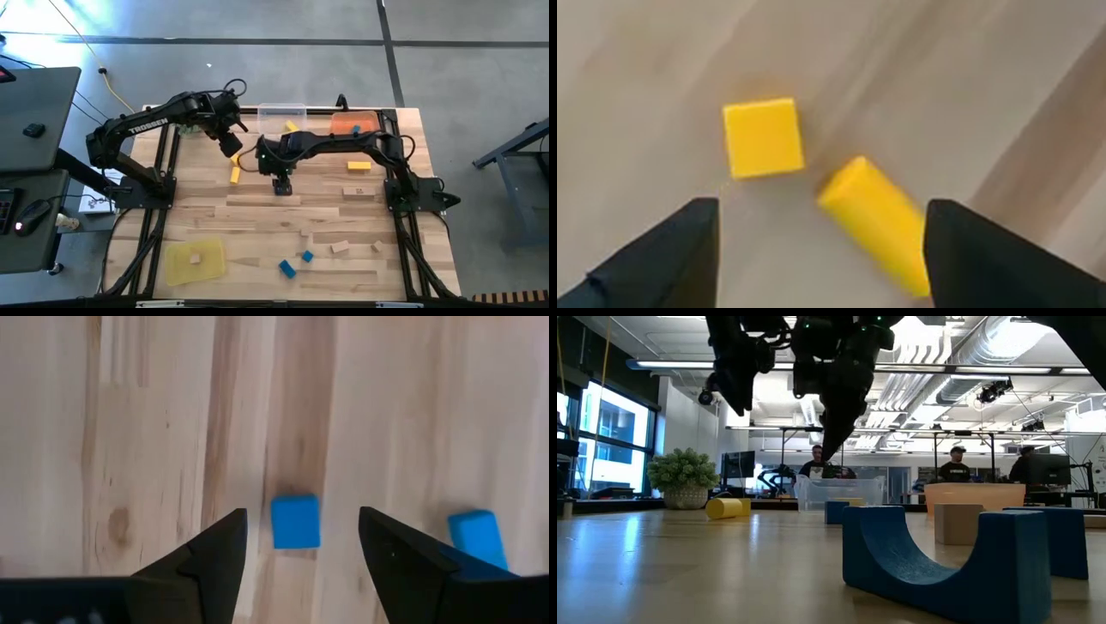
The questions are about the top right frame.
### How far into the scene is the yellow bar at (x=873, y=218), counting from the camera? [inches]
The camera is 10.8 inches from the yellow bar at (x=873, y=218).

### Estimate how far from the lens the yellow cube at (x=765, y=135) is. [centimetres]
26.5 centimetres or so.

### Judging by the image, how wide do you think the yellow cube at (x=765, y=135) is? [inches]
It's about 1.3 inches across.

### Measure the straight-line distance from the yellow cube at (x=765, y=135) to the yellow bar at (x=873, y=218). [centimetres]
Roughly 5.9 centimetres in a straight line.

